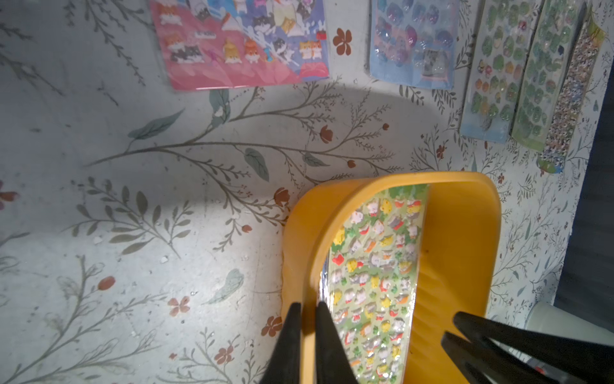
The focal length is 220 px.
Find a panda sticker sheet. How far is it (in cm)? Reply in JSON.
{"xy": [229, 43], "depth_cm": 11.8}
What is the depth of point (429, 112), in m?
0.200
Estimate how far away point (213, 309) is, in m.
0.140
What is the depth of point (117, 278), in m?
0.114
